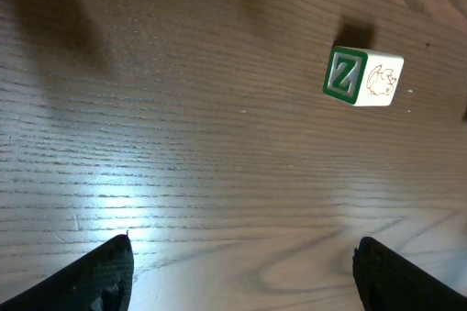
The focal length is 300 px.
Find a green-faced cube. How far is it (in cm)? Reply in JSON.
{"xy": [363, 72], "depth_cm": 16.4}
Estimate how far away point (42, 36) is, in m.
0.120
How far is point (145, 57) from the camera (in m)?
0.140
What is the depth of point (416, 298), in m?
0.063
